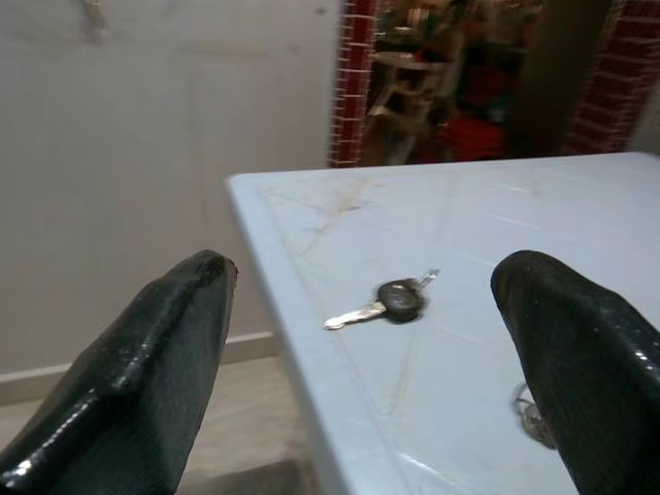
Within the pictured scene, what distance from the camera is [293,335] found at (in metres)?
0.278

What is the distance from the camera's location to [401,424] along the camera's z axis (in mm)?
227

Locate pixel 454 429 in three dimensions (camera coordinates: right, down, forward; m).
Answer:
(0.069, 0.104, 0.227)

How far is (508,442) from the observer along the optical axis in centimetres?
22.3

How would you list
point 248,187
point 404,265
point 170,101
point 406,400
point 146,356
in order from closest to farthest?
point 146,356
point 406,400
point 404,265
point 248,187
point 170,101

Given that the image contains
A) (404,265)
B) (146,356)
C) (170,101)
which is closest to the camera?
(146,356)

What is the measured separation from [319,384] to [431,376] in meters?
0.070

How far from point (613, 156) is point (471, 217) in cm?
54.9

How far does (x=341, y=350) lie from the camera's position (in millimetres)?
271

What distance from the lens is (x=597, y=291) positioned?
0.075m

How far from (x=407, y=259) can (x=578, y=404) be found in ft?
0.983

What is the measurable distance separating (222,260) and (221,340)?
0.060 ft

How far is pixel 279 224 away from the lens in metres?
0.404

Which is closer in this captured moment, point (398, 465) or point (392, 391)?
point (398, 465)

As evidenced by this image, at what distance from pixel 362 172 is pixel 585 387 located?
0.478m

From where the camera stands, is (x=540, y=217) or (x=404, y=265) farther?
(x=540, y=217)

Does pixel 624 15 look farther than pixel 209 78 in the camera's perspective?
Yes

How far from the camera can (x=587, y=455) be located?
0.230 ft

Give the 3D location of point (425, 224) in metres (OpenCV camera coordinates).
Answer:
(0.100, -0.017, 0.431)

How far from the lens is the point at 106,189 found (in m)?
0.834

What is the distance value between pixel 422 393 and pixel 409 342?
41 mm

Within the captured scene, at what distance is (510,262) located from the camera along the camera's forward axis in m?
0.098

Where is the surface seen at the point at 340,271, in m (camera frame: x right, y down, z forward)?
(0.010, 0.025, 0.344)
